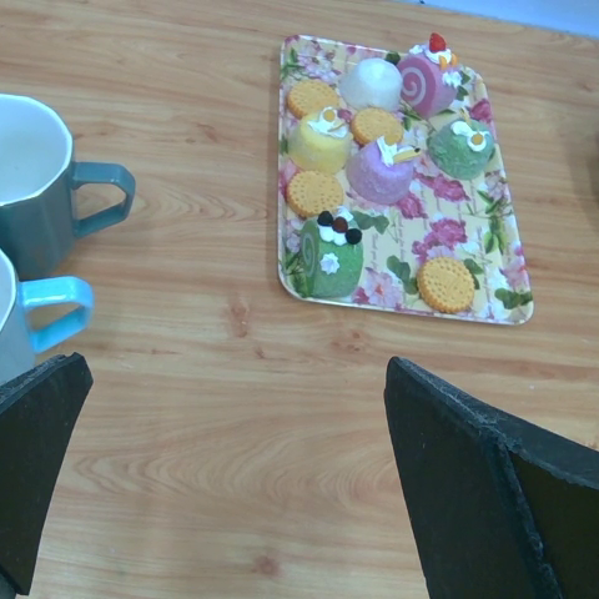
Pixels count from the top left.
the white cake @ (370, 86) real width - 5.6 centimeters
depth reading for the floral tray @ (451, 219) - 47.7 centimeters
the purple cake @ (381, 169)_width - 5.4 centimeters
